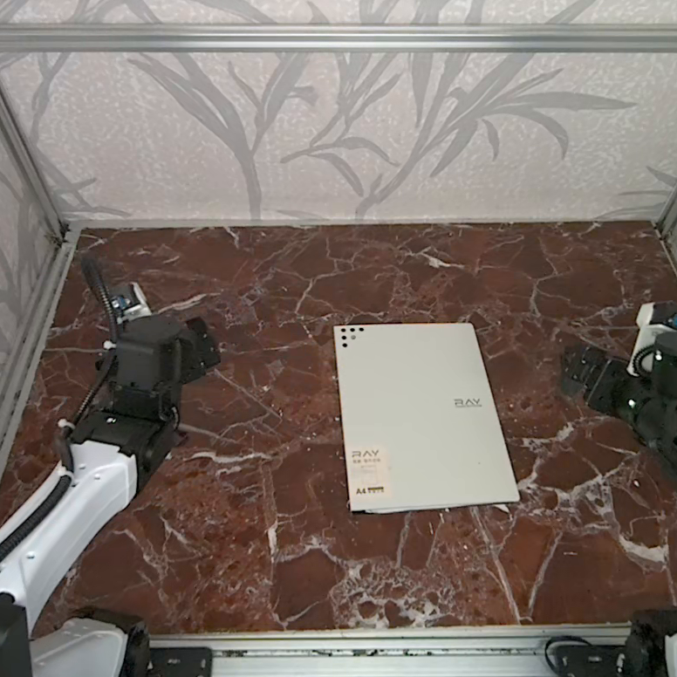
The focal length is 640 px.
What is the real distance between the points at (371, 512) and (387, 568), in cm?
7.2
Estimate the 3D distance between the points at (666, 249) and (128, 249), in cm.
102.9
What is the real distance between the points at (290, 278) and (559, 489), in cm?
55.7
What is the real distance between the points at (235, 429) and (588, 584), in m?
0.527
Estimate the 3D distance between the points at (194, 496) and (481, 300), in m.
0.576
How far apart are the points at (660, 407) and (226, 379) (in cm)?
62.4
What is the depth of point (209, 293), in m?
1.138
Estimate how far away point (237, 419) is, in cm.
97.4
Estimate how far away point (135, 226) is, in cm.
124.9
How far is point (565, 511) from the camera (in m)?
0.892
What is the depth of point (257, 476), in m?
0.920
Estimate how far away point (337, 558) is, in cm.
84.9
